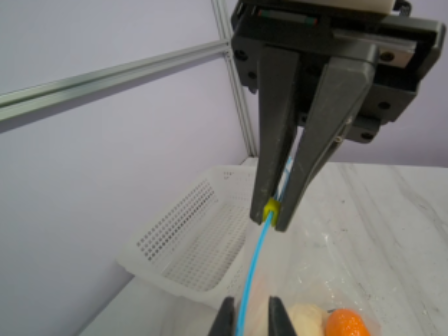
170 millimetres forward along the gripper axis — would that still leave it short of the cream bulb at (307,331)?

Nope

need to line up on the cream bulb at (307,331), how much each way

It needs 64 millimetres to the right and 166 millimetres down.

